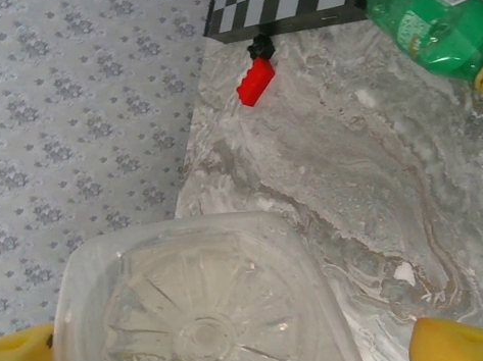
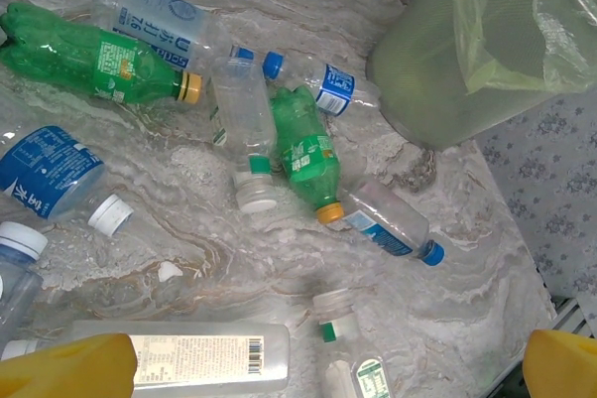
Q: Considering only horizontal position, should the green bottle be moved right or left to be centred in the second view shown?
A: Right
